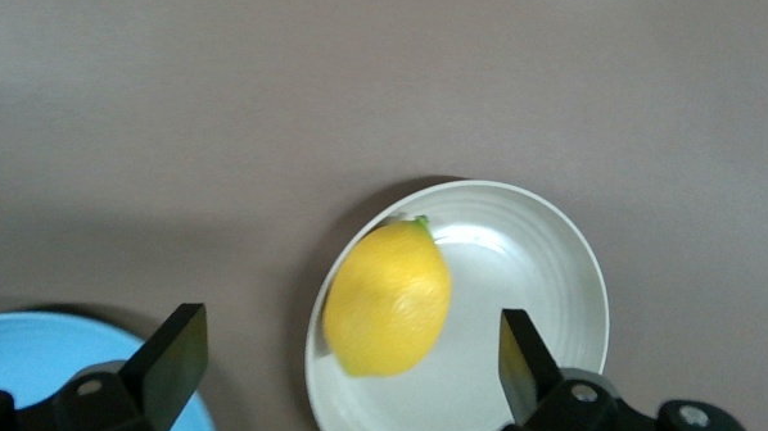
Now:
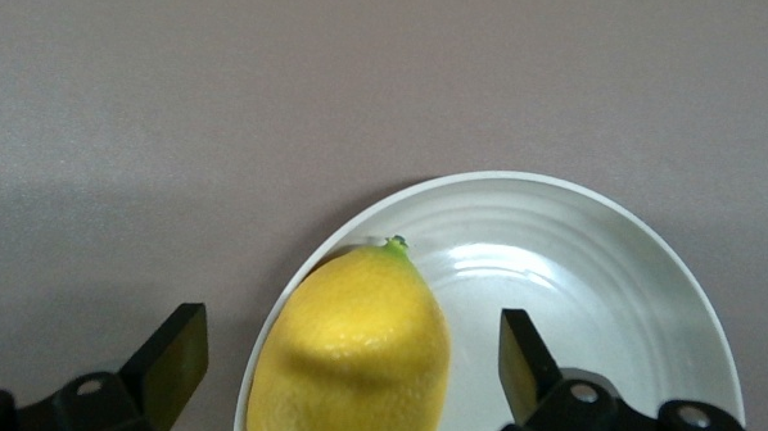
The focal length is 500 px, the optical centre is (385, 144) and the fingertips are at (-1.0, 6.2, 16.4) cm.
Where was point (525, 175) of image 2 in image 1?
[506, 185]
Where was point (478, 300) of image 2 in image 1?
[462, 259]
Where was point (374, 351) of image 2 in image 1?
[415, 285]
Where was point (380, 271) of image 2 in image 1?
[417, 238]
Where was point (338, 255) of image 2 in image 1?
[385, 224]
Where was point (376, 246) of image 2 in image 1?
[408, 220]
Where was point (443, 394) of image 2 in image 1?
[445, 313]
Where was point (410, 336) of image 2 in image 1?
[434, 279]
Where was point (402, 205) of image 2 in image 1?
[426, 196]
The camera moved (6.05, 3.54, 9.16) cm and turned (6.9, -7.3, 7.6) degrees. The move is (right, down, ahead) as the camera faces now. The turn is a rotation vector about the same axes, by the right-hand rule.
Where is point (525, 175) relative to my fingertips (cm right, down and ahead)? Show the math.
Same point in image 1: (506, 185)
Lens distortion: small
With the camera's turn undone = (506, 185) rotated by (-6.9, 7.3, -7.6) degrees = (587, 228)
Parallax in x = 587 − 525 = 62 px
Pixels from centre = 587 − 385 = 202 px
Depth = (focal length × move right − pixels from centre × move ahead) / parallax = (500 × 6.05 − 202 × 9.16) / 62 = (3025 − 1850.32) / 62 = 1174.68 / 62 = 18.9 cm
Right of the camera = (x − centre x) × depth / focal length = (525 − 385) × 18.9 / 500 = 5.3 cm
Down from the camera = (y − centre y) × depth / focal length = (175 − 144) × 18.9 / 500 = 1.2 cm
From the fingertips = (right, down, depth) − fingertips = (5.3, 1.2, 18.9) − (-1.0, 6.2, 16.4) = (6.3, -5.0, 2.5) cm
Would the fingertips close on that exact spot? no
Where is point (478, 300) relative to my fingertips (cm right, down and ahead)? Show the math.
Same point in image 1: (462, 259)
Lens distortion: small
With the camera's turn undone = (462, 259) rotated by (-6.9, 7.3, -7.6) degrees = (553, 313)
Parallax in x = 553 − 478 = 75 px
Pixels from centre = 553 − 385 = 168 px
Depth = (focal length × move right − pixels from centre × move ahead) / parallax = (500 × 6.05 − 168 × 9.16) / 75 = (3025 − 1538.88) / 75 = 1486.12 / 75 = 19.8 cm
Right of the camera = (x − centre x) × depth / focal length = (478 − 385) × 19.8 / 500 = 3.7 cm
Down from the camera = (y − centre y) × depth / focal length = (300 − 144) × 19.8 / 500 = 6.2 cm
From the fingertips = (right, down, depth) − fingertips = (3.7, 6.2, 19.8) − (-1.0, 6.2, 16.4) = (4.7, 0.0, 3.4) cm
Would the fingertips close on that exact spot? no
